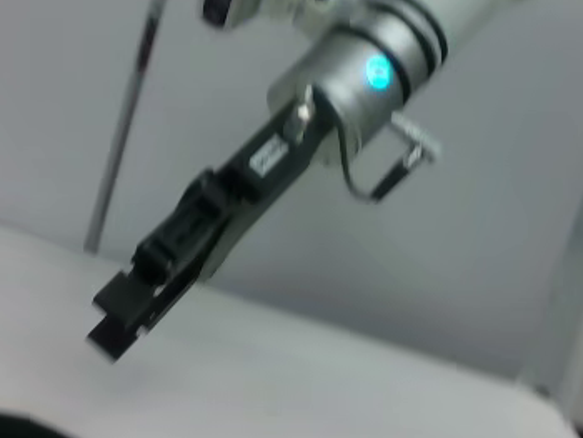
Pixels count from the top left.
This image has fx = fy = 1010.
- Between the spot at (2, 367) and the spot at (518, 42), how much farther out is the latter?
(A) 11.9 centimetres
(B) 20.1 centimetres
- (B)
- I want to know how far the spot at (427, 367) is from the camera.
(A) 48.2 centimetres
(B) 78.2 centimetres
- (B)
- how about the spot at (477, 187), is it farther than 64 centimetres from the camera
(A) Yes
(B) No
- (A)
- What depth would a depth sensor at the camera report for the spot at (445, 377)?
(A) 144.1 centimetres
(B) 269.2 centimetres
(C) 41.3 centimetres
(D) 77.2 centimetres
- (D)
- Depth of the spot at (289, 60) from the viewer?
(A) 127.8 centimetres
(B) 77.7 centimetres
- (B)
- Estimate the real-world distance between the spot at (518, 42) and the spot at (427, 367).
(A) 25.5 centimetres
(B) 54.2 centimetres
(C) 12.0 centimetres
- (A)
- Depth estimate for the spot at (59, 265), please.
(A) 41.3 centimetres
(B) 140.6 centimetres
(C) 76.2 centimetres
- (C)
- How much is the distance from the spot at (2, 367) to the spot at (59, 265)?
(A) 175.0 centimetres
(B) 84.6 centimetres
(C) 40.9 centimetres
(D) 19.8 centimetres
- (D)
